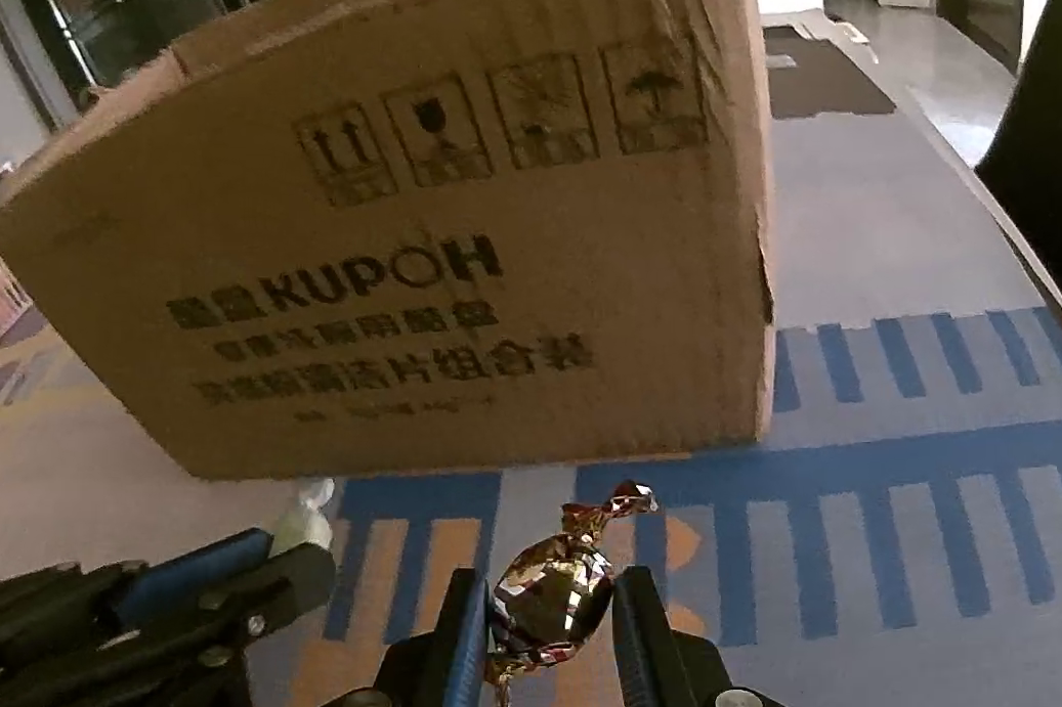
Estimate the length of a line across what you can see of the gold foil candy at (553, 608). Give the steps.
True size ≈ 2.0 cm
Endpoints: (505, 570), (589, 637)
Size in the image = √((589 - 505)² + (637 - 570)²) = 107 px
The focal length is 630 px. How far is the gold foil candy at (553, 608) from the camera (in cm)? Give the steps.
Depth = focal length × true size / size in the image = 630 × 2.0 / 107 = 11.8 cm
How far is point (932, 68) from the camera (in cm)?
190.9
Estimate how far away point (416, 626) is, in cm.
18.3
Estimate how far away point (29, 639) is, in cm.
11.2
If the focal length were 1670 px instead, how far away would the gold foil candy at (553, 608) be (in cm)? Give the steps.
Depth = focal length × true size / size in the image = 1670 × 2.0 / 107 = 31.2 cm
